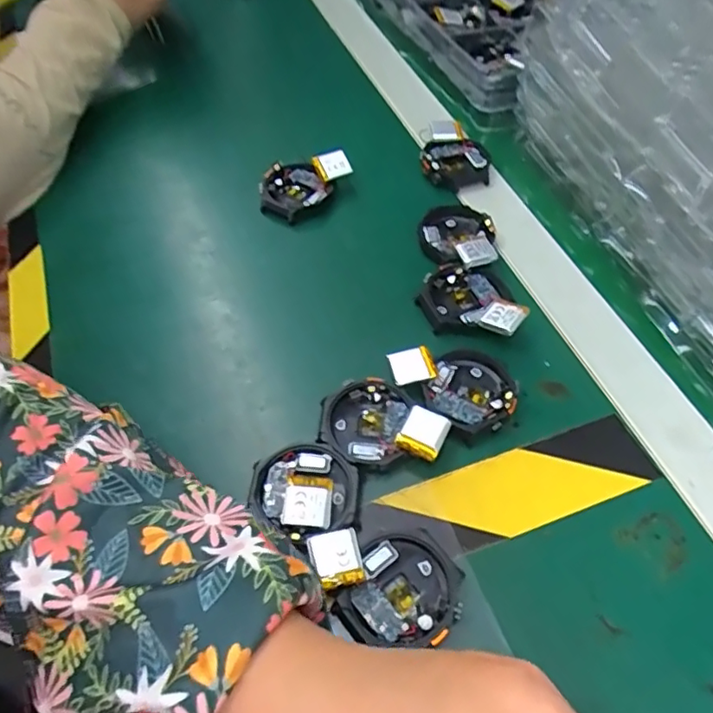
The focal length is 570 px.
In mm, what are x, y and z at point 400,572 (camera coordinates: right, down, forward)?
(20, 97, 257)

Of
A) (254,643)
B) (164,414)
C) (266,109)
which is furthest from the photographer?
(266,109)

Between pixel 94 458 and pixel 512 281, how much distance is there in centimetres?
25.3

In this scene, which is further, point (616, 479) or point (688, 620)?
point (616, 479)

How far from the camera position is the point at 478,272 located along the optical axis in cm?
35.9

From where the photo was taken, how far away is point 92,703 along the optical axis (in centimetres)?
17.3

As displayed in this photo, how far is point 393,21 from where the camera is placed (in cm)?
58.4

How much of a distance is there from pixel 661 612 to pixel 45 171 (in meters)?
0.475

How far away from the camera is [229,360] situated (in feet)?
1.086

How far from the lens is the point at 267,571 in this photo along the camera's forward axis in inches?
7.24

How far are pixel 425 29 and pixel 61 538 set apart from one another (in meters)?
0.526

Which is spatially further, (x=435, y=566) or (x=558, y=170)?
(x=558, y=170)

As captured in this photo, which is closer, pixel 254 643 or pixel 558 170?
pixel 254 643

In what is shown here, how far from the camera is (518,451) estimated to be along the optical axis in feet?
0.970

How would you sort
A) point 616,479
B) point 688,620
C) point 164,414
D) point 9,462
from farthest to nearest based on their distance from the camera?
point 164,414 > point 616,479 > point 688,620 > point 9,462

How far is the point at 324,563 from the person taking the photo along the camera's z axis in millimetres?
245

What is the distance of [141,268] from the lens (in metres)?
0.367

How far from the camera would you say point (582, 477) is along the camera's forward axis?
288 mm

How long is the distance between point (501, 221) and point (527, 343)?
10.4 centimetres

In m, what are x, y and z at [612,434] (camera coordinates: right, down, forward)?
(0.135, 0.041, 0.302)

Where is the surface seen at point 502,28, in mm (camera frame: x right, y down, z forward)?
(135, -304, 530)

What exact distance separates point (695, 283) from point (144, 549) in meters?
0.307

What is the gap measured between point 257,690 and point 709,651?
0.196 metres
